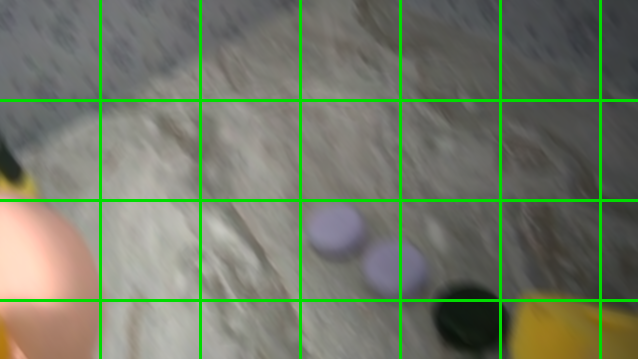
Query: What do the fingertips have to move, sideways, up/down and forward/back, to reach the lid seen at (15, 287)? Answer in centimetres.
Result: 4.3 centimetres left, 0.5 centimetres up and 0.4 centimetres forward.
